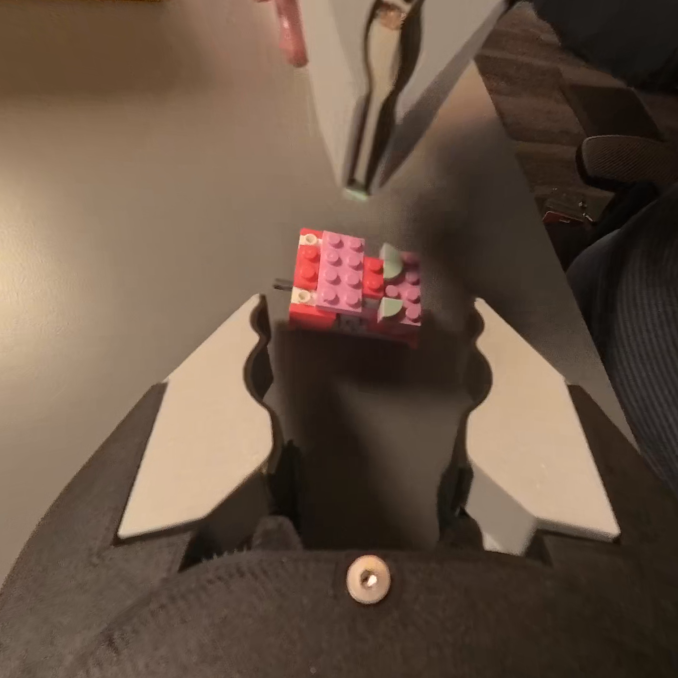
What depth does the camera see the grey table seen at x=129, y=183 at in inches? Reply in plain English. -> In this image, the depth of the grey table seen at x=129, y=183 is roughly 6.8in.
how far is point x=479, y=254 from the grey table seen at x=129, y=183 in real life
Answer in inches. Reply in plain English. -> Going straight from the grey table seen at x=129, y=183 to point x=479, y=254 covers 7.0in.
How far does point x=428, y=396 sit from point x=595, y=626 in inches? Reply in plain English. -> The 3D distance between point x=595, y=626 and point x=428, y=396 comes to 4.7in.
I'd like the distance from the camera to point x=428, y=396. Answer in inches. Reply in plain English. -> The depth at point x=428, y=396 is 6.4in.
